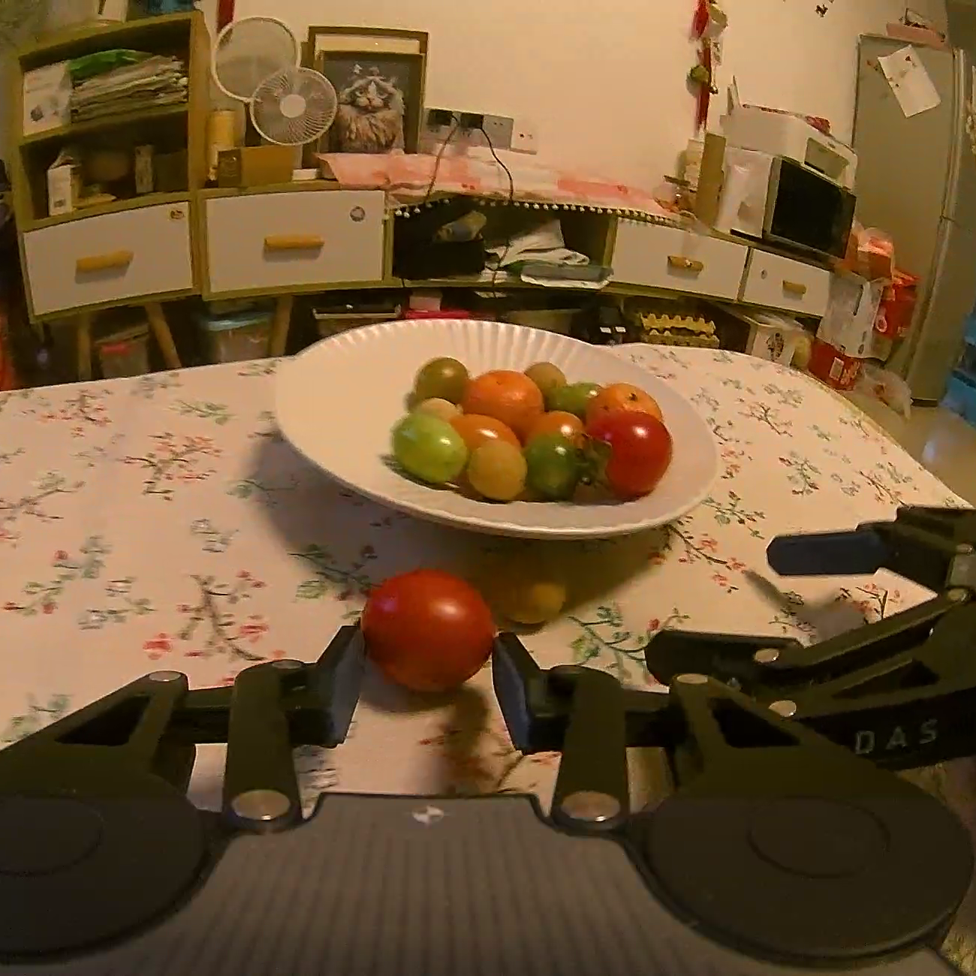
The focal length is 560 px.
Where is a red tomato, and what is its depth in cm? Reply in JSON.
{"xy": [427, 629], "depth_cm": 14.0}
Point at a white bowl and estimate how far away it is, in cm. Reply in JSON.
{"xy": [324, 421], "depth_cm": 24.4}
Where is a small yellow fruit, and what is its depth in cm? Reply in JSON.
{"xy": [531, 597], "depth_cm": 18.6}
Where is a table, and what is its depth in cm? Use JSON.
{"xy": [69, 526], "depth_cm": 21.6}
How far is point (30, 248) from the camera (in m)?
0.801
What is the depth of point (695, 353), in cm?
44.3
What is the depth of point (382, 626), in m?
0.144
